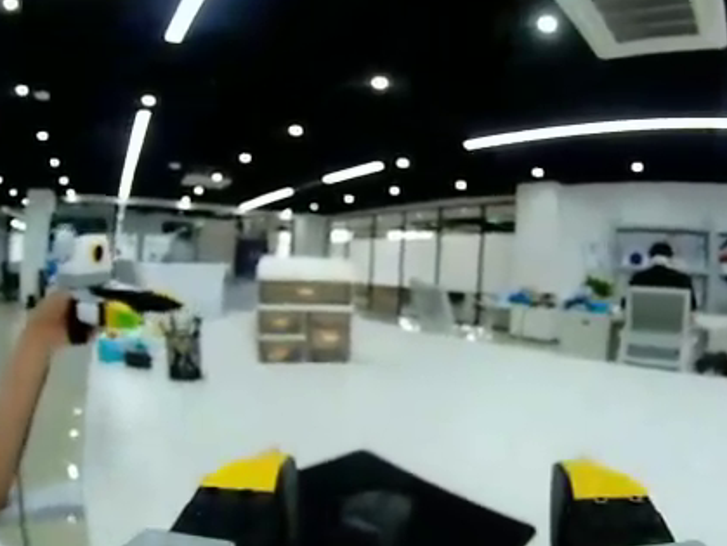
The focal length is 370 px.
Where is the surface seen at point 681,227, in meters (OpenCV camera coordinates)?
(4.003, -0.662, 3.387)

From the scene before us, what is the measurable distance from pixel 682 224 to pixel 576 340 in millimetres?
3036

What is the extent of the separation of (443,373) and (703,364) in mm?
2011

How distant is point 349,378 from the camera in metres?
0.76

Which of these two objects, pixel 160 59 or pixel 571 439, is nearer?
pixel 571 439

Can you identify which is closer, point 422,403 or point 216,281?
point 422,403

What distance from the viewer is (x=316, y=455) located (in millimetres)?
430

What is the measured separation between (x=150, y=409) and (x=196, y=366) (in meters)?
0.19

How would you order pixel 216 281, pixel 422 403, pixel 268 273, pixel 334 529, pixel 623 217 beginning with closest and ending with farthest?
pixel 334 529 → pixel 422 403 → pixel 268 273 → pixel 216 281 → pixel 623 217

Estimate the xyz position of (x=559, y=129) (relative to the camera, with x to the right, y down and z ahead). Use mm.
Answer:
(1914, -1507, 3136)

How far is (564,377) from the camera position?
2.505 feet

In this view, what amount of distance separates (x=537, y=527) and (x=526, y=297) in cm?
316.4

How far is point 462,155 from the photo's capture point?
4927mm

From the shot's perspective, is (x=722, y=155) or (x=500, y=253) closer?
(x=722, y=155)

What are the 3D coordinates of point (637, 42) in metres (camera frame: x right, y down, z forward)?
(1.498, -1.411, 1.375)

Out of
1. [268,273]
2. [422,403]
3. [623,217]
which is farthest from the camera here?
[623,217]

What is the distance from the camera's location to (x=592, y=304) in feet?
8.24

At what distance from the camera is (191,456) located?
0.39 m

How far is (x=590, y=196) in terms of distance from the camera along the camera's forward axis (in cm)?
453.7

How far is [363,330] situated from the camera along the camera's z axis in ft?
4.56

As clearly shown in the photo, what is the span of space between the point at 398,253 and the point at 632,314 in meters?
4.48

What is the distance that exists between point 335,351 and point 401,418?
33.9cm

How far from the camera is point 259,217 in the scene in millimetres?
6295
